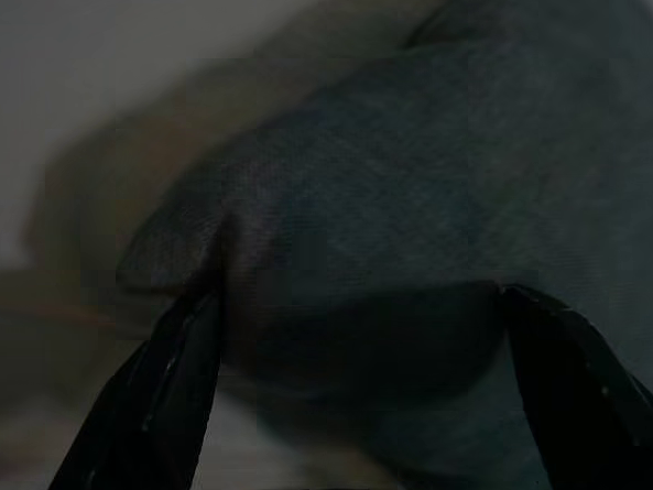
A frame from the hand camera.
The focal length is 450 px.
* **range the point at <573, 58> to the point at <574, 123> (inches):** 0.9
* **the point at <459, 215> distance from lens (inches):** 4.1
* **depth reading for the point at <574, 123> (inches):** 4.7
